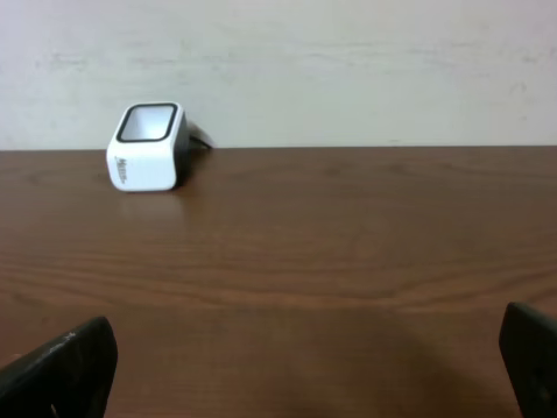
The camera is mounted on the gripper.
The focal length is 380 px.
Distance from the claw tips to the white barcode scanner near (148, 146) is estimated at 44.0 cm.
